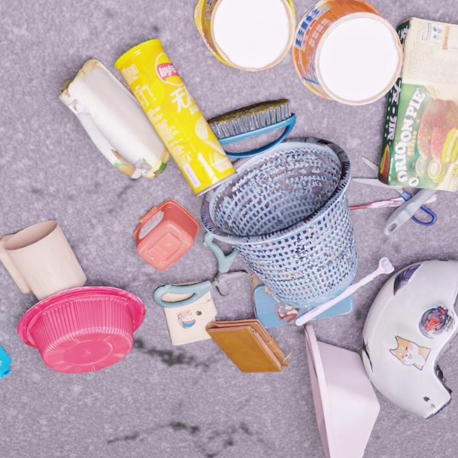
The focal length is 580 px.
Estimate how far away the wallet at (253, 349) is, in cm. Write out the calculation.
Edge pixels: (206, 326), (288, 364)
Actual span across the view ≈ 15.7 cm
Span in the image = √((288 - 206)² + (364 - 326)²) = 90 px
Distance from the camera = focal length · actual span / span in the image = 580 · 15.7 / 90 = 101.2 cm
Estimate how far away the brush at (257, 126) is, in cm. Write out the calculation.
Edge pixels: (218, 141), (295, 115)
Actual span across the view ≈ 12.0 cm
Span in the image = √((295 - 218)² + (141 - 115)²) = 81 px
Distance from the camera = focal length · actual span / span in the image = 580 · 12.0 / 81 = 85.9 cm
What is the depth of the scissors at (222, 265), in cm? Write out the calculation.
Edge pixels: (213, 237), (156, 303)
Actual span across the view ≈ 14.0 cm
Span in the image = √((213 - 156)² + (303 - 237)²) = 87 px
Distance from the camera = focal length · actual span / span in the image = 580 · 14.0 / 87 = 93.3 cm
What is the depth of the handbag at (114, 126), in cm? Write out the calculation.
Edge pixels: (78, 71), (157, 175)
Actual span across the view ≈ 17.5 cm
Span in the image = √((157 - 78)² + (175 - 71)²) = 131 px
Distance from the camera = focal length · actual span / span in the image = 580 · 17.5 / 131 = 77.5 cm
